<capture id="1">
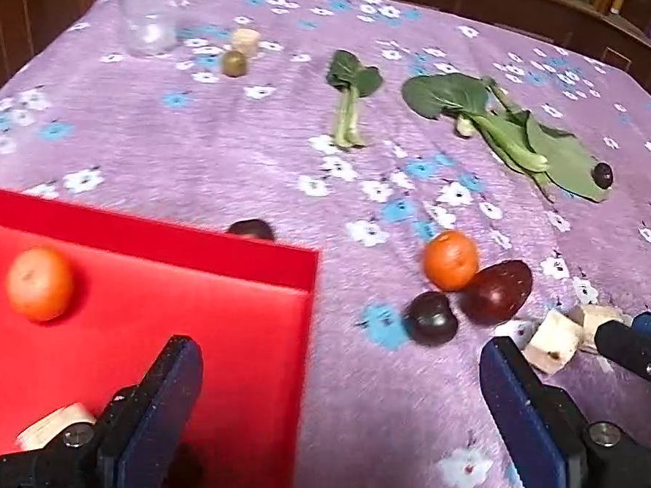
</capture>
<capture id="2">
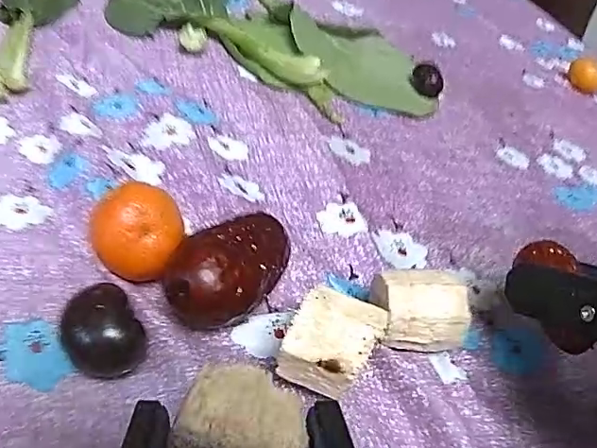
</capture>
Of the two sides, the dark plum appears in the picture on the left.
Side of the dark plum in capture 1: right.
